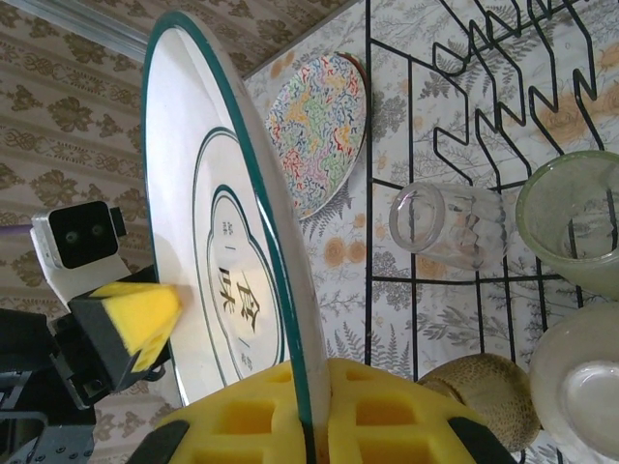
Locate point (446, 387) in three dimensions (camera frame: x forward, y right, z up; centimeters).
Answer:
(25.1, 9.0, -10.4)

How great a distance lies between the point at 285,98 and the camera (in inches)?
24.98

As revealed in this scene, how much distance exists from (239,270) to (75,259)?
0.167m

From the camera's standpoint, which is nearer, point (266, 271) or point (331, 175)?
point (266, 271)

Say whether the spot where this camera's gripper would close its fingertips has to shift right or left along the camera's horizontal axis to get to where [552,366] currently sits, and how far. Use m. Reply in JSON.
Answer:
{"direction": "right", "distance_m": 0.141}

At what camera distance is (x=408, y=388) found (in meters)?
0.073

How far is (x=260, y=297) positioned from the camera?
0.128 m

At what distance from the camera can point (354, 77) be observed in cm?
50.7

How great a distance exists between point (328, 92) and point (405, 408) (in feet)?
1.769

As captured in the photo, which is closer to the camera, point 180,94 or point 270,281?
point 270,281

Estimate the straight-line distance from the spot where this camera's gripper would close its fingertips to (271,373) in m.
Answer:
0.017

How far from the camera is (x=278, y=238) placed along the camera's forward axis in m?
0.061

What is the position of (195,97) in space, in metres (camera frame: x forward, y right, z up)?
(0.135, -0.042, 0.048)

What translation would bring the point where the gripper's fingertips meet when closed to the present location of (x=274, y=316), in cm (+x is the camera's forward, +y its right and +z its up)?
(2.7, -1.3, 0.9)

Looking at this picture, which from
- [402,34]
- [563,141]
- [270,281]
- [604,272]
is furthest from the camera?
[402,34]

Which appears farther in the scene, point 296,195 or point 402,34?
point 296,195

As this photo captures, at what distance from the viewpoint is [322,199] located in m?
0.516

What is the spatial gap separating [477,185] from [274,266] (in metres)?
0.353

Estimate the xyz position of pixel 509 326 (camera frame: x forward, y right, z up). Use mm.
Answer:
(324, 170, -82)

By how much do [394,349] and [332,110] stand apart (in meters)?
0.334

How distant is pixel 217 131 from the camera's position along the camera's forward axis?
13.2 cm

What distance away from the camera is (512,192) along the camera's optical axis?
341mm

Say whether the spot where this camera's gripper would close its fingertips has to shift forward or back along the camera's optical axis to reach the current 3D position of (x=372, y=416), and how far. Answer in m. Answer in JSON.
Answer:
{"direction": "back", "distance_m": 0.022}

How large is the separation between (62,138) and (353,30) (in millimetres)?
547

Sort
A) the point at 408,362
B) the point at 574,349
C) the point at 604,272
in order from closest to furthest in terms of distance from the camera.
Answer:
1. the point at 604,272
2. the point at 574,349
3. the point at 408,362

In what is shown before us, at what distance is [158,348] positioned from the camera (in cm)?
22.2

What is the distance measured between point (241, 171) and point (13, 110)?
0.734 metres
